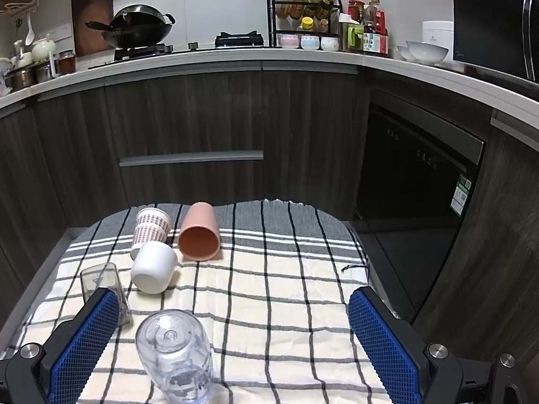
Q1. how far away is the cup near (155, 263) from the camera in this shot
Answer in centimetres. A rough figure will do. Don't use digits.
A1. forty-three centimetres

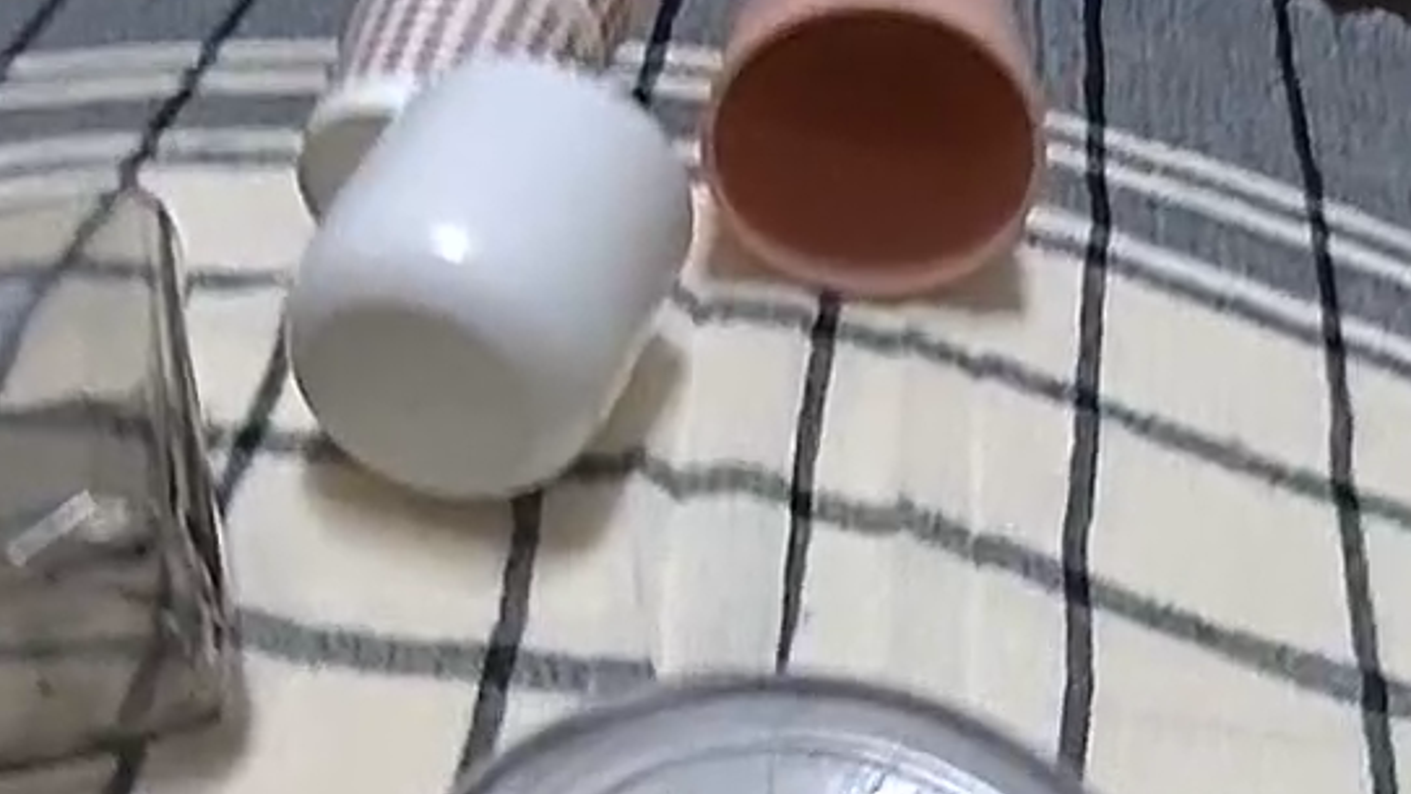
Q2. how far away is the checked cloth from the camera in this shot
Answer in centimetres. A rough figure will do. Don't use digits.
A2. thirty-five centimetres

